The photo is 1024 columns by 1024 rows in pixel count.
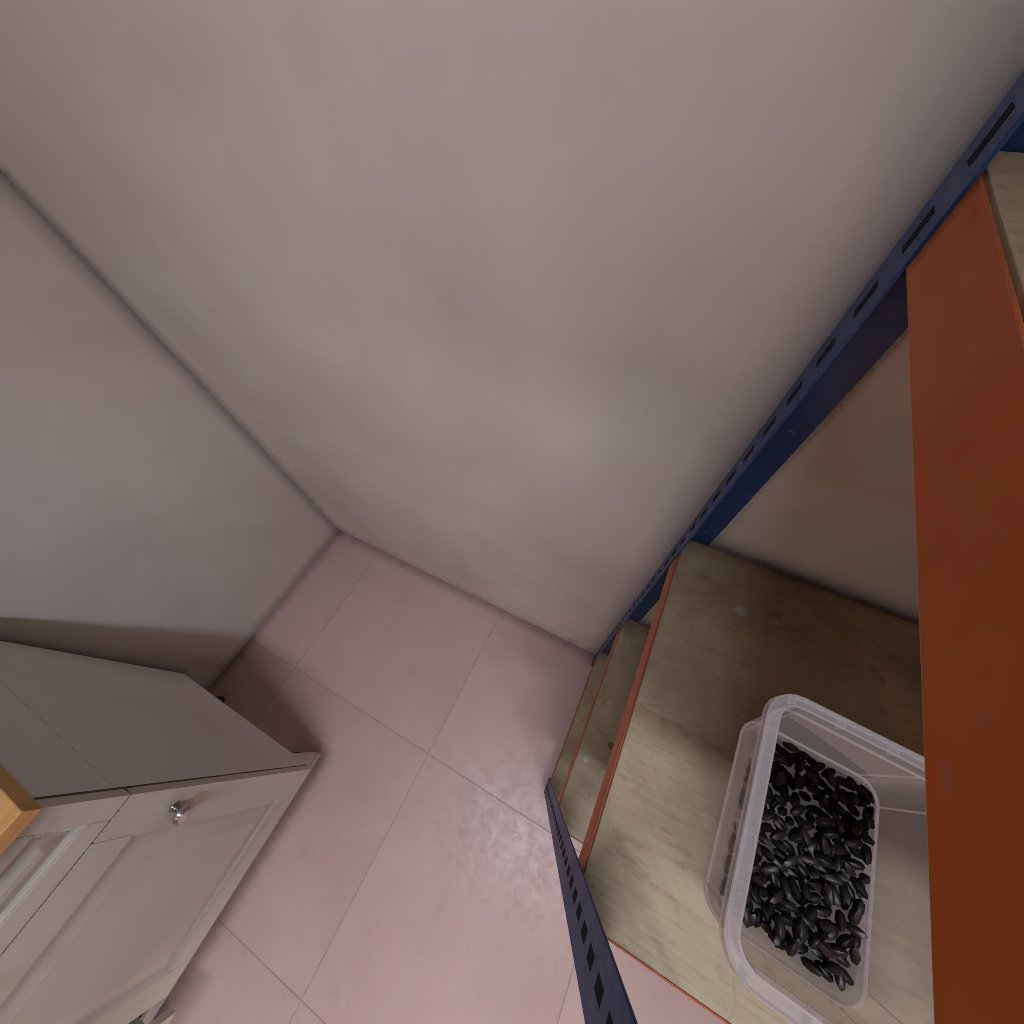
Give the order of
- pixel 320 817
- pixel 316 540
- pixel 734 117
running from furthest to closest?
1. pixel 316 540
2. pixel 320 817
3. pixel 734 117

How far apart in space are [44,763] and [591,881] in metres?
0.813

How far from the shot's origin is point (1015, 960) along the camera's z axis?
0.216 ft

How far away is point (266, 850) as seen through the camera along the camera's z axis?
112.3 cm

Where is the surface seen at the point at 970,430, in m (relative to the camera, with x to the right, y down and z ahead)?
(0.149, -0.026, 0.121)

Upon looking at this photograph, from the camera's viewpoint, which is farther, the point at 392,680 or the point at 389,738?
the point at 392,680

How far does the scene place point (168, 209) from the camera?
507mm

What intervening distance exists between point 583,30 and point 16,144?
0.875 m

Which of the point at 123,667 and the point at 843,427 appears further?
the point at 123,667

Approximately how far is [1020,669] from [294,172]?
0.582 m

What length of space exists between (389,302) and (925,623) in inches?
20.76

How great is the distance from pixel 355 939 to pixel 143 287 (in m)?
1.651

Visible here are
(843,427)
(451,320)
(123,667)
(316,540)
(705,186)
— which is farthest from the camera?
(316,540)

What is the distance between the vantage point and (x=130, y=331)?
2.731 feet

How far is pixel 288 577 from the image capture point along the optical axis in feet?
4.999

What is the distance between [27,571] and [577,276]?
1.279 m

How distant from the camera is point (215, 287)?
1.983ft

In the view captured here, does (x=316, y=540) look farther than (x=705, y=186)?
Yes

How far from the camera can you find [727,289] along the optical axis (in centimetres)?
28.6

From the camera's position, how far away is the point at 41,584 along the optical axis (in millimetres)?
853

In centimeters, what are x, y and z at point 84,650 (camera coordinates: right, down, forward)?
(-111.9, 36.3, 97.5)

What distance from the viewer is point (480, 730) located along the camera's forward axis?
4.122 ft

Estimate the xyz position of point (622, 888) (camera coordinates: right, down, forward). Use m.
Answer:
(0.107, 0.364, 0.360)
